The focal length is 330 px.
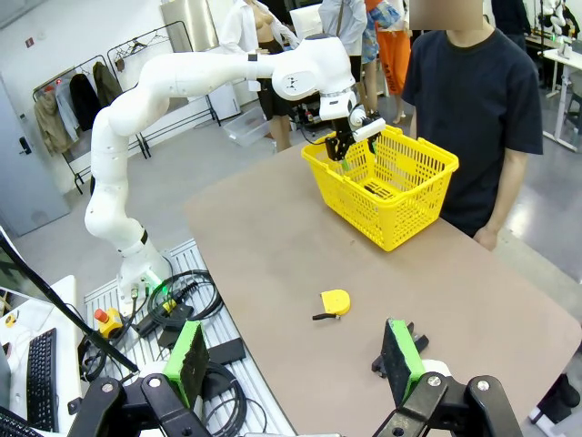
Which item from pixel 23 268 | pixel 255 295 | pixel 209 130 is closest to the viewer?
pixel 23 268

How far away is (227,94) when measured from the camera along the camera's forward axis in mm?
4204

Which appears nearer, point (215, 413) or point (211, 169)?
point (215, 413)

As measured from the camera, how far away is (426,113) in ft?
2.85

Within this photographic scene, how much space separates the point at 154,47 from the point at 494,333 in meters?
4.39

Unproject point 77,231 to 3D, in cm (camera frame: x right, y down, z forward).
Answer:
(-221.8, 3.0, 306.0)

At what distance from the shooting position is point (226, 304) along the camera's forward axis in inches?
33.21

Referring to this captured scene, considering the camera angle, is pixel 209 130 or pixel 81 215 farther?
pixel 209 130

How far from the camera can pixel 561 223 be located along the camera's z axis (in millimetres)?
1578

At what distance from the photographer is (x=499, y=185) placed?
79.2 centimetres

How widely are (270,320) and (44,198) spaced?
383.6 centimetres

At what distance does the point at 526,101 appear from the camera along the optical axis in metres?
0.60

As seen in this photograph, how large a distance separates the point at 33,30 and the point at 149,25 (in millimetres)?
1566

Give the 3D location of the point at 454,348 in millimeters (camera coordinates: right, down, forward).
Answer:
(325, 231, 558)

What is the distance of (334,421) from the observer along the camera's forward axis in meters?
0.54

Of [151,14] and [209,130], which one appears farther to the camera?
[209,130]

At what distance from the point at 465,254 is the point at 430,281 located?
11.7cm

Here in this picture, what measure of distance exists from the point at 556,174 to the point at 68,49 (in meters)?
5.12

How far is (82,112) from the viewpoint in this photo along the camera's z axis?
10.537 feet

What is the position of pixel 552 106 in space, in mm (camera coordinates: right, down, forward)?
(2814, -1296, 2510)

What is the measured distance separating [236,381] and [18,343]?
0.94 meters

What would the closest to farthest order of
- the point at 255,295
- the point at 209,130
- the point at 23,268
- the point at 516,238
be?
the point at 23,268, the point at 255,295, the point at 516,238, the point at 209,130

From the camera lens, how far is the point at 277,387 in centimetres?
62.6
